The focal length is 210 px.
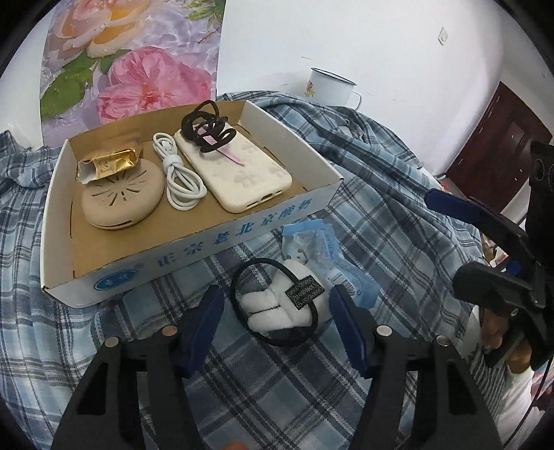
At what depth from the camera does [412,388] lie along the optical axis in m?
0.111

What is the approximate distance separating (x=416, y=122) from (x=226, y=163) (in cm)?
121.8

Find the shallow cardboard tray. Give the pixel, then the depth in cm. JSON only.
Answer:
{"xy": [194, 242], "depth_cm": 11.7}

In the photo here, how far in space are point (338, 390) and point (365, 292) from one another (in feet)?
0.229

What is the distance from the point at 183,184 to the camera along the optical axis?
0.582ft

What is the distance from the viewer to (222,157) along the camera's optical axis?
195mm

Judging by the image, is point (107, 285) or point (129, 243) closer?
point (107, 285)

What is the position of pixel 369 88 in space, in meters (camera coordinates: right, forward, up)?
(0.319, 0.559, 0.502)

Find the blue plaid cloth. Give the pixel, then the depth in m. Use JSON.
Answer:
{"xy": [311, 397], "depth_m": 0.103}

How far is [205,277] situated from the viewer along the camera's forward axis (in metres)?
0.138

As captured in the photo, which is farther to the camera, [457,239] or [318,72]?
[318,72]

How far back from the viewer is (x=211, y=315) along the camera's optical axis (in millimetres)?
88

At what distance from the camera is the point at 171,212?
15.8cm

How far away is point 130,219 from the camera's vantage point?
0.435ft

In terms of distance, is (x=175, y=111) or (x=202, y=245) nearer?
(x=202, y=245)

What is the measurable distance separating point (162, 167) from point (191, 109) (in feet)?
0.319

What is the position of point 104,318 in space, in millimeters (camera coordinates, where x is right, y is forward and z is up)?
(-113, 96, -55)

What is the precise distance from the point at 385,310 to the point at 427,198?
10.1 cm

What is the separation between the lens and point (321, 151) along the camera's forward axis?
261 mm
